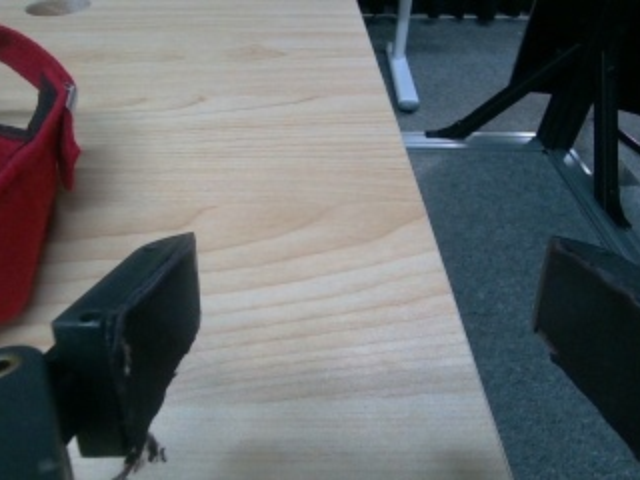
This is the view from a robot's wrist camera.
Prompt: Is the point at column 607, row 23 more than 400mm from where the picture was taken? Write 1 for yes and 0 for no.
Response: 1

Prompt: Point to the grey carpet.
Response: column 521, row 241

